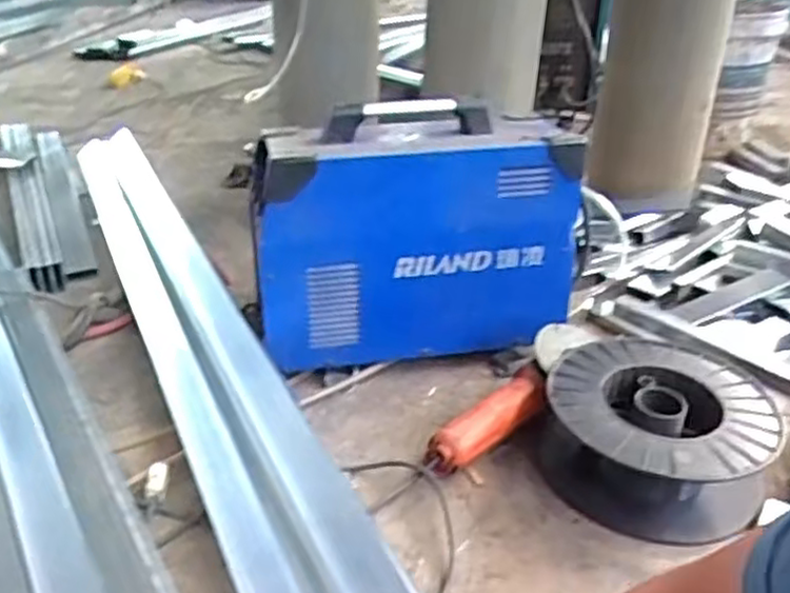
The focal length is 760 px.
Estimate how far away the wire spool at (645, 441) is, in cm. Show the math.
Endpoints: (538, 442), (785, 442)
Physical span ≈ 30.3 cm
Span in pixels = 785 − 538 = 247 px
Distance from the camera = focal length × physical span / span in pixels = 760 × 30.3 / 247 = 93.2 cm
